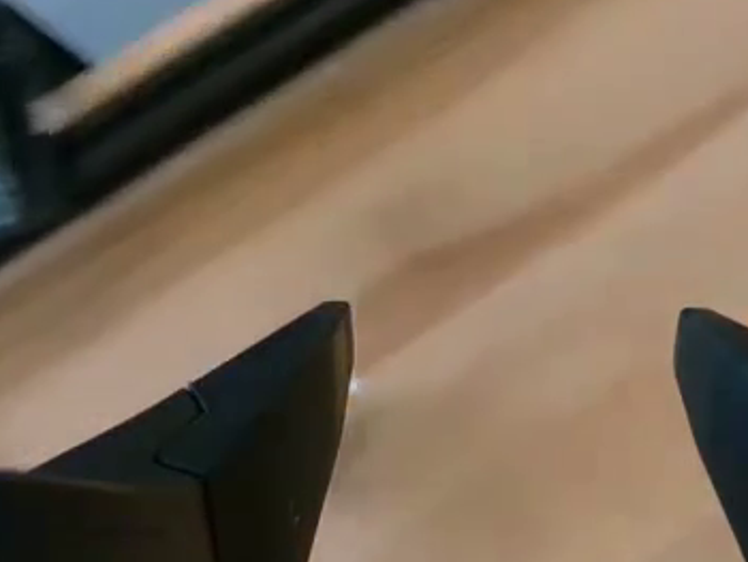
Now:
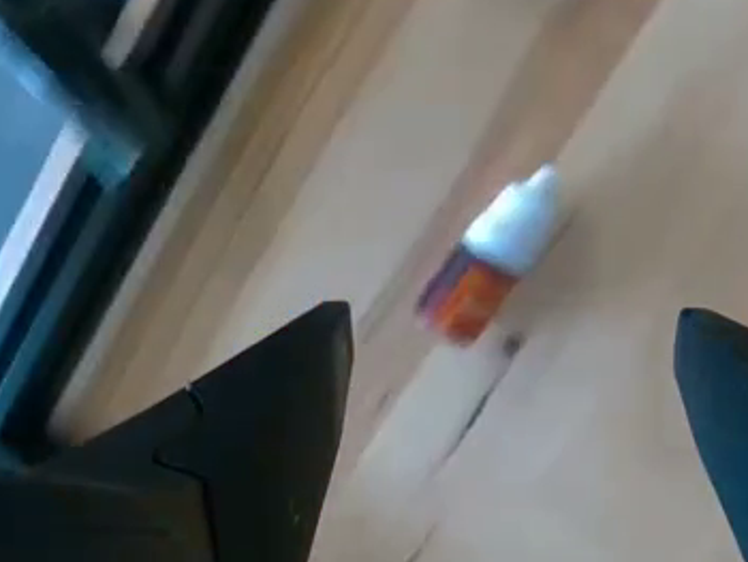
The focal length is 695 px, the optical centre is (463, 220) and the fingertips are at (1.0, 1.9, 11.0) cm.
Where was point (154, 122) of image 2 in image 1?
[47, 198]
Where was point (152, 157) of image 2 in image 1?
[21, 226]
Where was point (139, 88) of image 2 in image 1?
[49, 162]
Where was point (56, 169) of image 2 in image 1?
out of view
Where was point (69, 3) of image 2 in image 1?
[27, 55]
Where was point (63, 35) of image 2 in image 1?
[1, 76]
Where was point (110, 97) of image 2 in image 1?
[13, 157]
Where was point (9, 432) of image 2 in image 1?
out of view
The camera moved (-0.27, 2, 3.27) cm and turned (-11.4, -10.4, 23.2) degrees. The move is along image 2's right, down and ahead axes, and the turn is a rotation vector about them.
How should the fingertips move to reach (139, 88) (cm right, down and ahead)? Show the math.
Match in image 1: (49, 162)
Lens distortion: small
With the camera's turn undone = (49, 162) rotated by (11.4, 10.4, -23.2) degrees = (181, 168)
Shift in y = 168 - 88 = 80 px
Pixels from centre = 168 - 220 = -52 px
Depth = (focal length * move down - pixels from centre * move ahead) / shift = (695 * 2 - (-52) * 3.27) / 80 = (1390 - (-170.04)) / 80 = 1560.04 / 80 = 19.5 cm
Right of the camera = (x - centre x) * depth / focal length = (139 - 463) * 19.5 / 695 = -9.1 cm
Down from the camera = (y - centre y) * depth / focal length = (88 - 220) * 19.5 / 695 = -3.7 cm
Offset = (right, down, depth) - fingertips = (-9.1, -3.7, 19.5) - (1.0, 1.9, 11.0) = (-10.1, -5.6, 8.5) cm
Between the fingers? no
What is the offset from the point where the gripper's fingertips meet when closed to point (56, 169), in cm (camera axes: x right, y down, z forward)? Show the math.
Match in image 1: out of view, so can't triangulate
Depth: about 20.2 cm
Right of the camera: about -12.0 cm
Down from the camera: about -1.5 cm
Offset = (right, down, depth) - fingertips = (-12.0, -1.5, 20.2) - (1.0, 1.9, 11.0) = (-13.0, -3.4, 9.2) cm
Between the fingers? no
